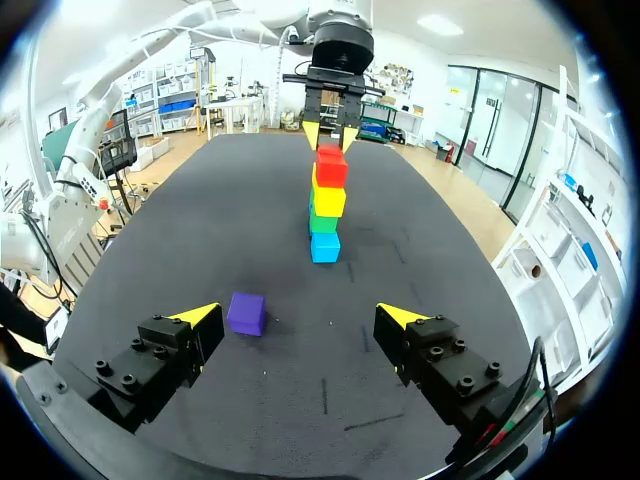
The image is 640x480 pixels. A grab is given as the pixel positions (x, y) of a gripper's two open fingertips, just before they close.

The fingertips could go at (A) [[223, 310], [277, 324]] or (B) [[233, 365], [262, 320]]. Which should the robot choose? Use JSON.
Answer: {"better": "A", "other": "finger_hits_object"}

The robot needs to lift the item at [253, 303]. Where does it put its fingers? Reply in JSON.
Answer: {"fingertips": [[225, 316], [276, 323]]}

